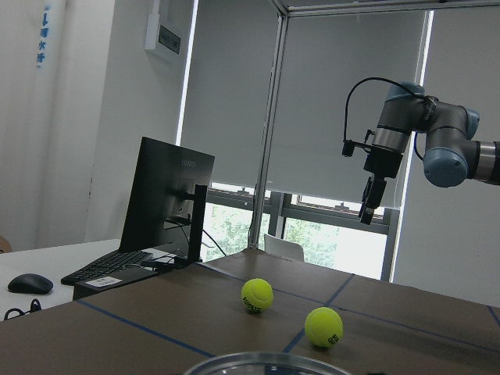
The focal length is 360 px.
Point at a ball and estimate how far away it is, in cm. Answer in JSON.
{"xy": [258, 297], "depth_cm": 75.1}
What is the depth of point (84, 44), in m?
2.119
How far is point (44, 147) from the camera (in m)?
2.193
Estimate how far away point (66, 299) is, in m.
0.929
